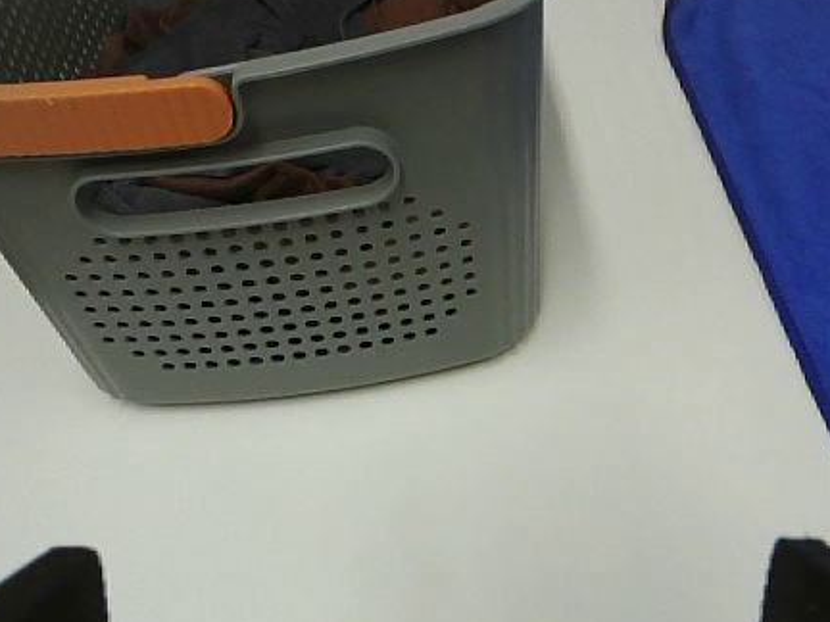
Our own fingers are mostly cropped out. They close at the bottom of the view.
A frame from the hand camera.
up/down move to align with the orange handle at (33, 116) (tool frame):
37mm up
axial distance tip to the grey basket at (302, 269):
274mm
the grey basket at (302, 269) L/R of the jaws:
left
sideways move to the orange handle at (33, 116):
127mm to the left
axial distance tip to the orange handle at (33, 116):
221mm
